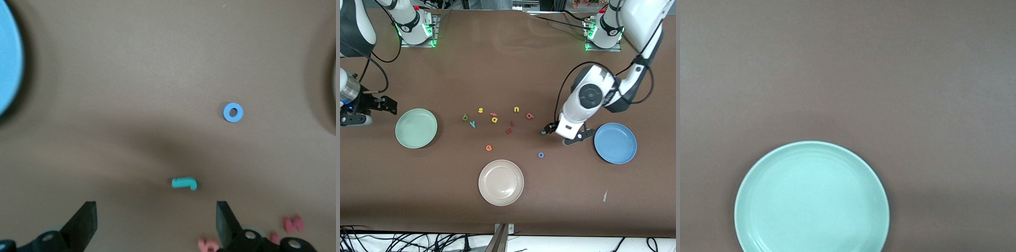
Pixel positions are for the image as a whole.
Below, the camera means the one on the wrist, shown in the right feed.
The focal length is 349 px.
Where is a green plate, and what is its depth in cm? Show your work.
Position in the image: (813, 215)
Opposite edges: (734, 216), (889, 216)
Size in the image = 889 - 734 = 155 px
Physical size ~ 20.0 cm
Distance = focal length * physical size / size in the image = 349 * 20.0 / 155 = 45.0 cm
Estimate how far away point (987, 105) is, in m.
0.441
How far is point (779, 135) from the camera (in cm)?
46.0
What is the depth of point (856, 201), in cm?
45.9
